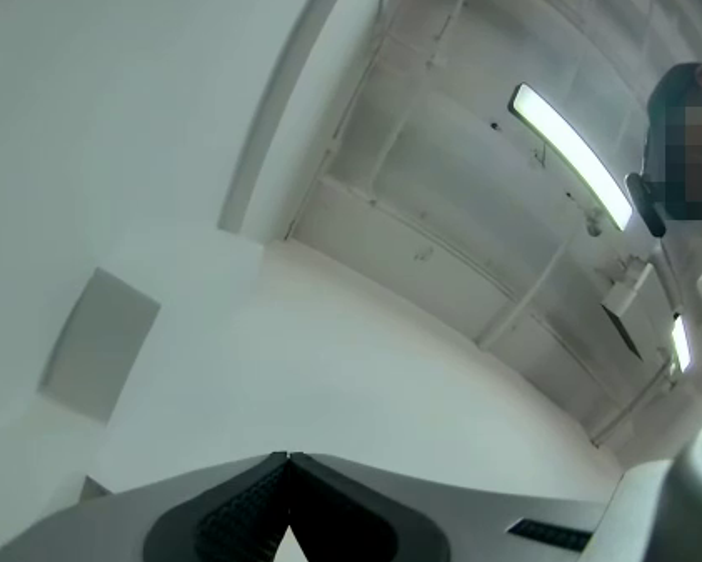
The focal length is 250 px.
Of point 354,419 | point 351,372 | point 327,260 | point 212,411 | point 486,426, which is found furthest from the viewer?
point 327,260

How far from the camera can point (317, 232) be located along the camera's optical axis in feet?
5.749

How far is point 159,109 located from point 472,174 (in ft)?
6.588

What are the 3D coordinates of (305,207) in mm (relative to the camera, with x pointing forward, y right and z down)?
(1704, -288, -504)

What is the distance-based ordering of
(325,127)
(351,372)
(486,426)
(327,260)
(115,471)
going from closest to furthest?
(115,471) → (351,372) → (486,426) → (325,127) → (327,260)

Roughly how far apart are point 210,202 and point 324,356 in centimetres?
59.7

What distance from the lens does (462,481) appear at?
67.8 cm

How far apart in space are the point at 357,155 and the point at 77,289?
5.940ft

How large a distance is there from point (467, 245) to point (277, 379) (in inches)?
72.78

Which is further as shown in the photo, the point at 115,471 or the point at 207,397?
the point at 207,397

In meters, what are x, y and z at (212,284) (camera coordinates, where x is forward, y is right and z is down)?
(0.635, -0.381, -0.001)

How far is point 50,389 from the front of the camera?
0.650ft

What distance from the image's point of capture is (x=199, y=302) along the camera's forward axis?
58.3 cm

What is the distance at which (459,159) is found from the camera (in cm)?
182.3

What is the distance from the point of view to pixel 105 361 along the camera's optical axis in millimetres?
260

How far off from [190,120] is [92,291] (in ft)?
1.260

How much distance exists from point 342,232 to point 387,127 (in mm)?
796

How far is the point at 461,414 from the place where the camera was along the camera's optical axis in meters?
1.011

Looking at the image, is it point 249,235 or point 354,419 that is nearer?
point 354,419

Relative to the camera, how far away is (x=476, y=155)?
5.943 ft

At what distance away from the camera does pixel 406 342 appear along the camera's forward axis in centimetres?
128.3

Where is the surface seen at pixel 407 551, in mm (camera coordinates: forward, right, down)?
(39, 18, 58)

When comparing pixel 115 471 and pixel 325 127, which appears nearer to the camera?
pixel 115 471
